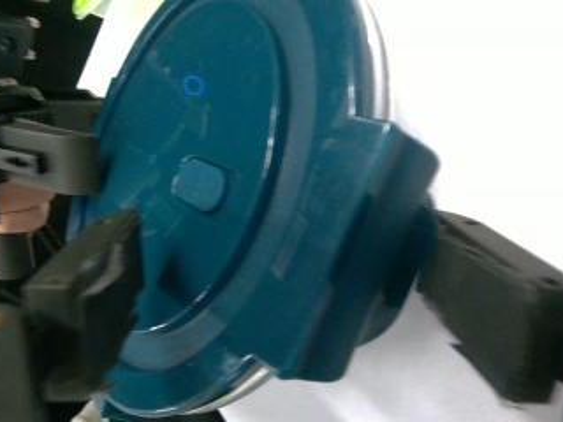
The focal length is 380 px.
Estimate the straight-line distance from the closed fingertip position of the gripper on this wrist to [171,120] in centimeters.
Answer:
5.1

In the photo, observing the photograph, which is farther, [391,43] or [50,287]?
[391,43]

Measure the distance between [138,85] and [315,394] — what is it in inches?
5.39

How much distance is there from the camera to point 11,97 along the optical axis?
0.187 meters

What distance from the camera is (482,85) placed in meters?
0.130

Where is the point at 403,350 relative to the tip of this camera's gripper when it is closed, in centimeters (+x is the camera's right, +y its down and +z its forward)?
(4.1, 3.9, 1.5)

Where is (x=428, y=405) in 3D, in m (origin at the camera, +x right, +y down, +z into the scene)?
(0.044, 0.059, 0.119)

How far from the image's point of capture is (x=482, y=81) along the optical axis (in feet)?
0.426

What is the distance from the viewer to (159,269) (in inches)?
4.10

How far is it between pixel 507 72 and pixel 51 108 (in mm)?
209

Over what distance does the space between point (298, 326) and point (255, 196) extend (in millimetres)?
30

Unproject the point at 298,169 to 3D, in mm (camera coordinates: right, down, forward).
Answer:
(3, -8, 73)

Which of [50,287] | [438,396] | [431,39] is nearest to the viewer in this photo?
[50,287]

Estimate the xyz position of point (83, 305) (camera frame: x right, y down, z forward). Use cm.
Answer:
(-3.3, 1.6, 6.1)

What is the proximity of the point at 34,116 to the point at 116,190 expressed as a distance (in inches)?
3.68

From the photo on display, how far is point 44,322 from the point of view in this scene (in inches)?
2.37

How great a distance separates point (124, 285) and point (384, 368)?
93 millimetres

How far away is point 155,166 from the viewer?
123mm

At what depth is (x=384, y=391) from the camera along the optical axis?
0.422ft

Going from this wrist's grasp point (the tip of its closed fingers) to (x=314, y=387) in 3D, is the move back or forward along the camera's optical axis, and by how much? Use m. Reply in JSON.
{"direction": "forward", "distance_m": 0.033}

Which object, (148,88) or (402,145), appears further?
(148,88)

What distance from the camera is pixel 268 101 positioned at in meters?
0.091

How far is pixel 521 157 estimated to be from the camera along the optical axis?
0.118m

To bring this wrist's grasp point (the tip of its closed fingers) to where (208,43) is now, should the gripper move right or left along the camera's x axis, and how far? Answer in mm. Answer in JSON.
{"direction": "left", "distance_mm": 22}

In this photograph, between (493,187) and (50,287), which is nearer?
(50,287)

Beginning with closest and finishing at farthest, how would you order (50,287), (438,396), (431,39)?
1. (50,287)
2. (438,396)
3. (431,39)
